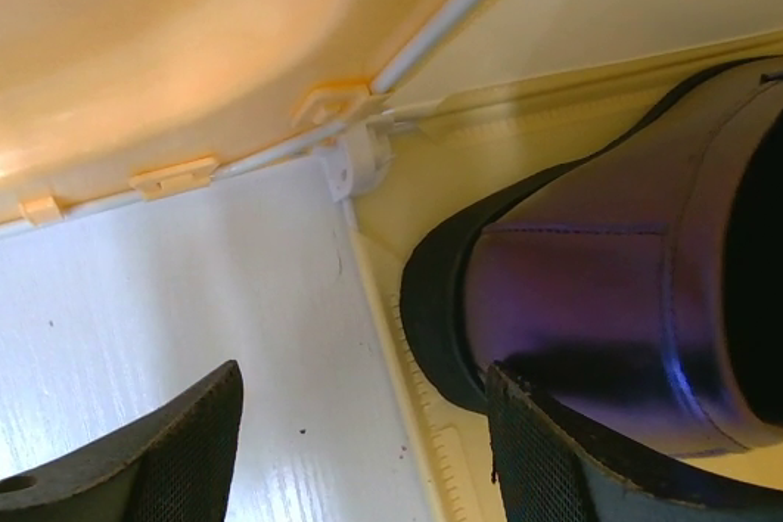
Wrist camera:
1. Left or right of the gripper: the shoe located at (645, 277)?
Right, no doubt.
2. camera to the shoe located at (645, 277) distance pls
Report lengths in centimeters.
The shoe located at (645, 277) sits about 12 cm away.
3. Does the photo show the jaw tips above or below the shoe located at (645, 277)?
In the photo, the jaw tips are below the shoe located at (645, 277).
